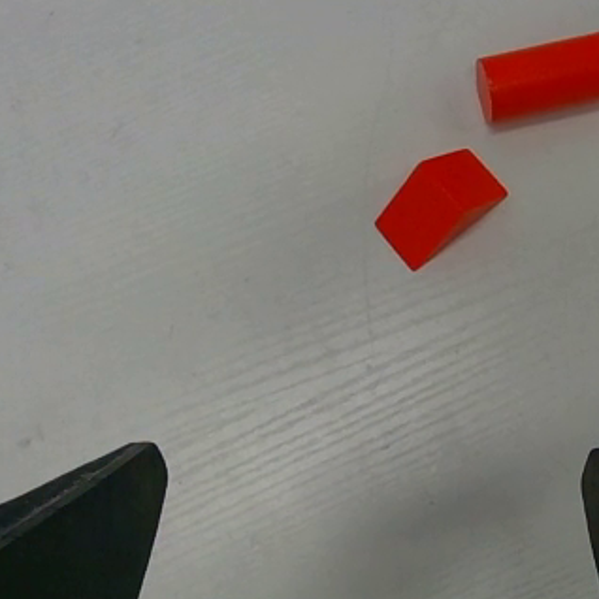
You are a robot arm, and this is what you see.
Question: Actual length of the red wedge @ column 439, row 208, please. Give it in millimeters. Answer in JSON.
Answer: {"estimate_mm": 45}

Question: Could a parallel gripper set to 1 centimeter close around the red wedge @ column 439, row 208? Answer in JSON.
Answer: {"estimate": false}

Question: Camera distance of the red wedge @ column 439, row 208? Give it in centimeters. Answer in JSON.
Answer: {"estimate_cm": 26.4}

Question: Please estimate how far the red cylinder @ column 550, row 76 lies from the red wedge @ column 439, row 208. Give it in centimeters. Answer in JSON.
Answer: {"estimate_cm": 6.4}

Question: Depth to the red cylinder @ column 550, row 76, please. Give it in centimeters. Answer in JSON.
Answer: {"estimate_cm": 26.8}

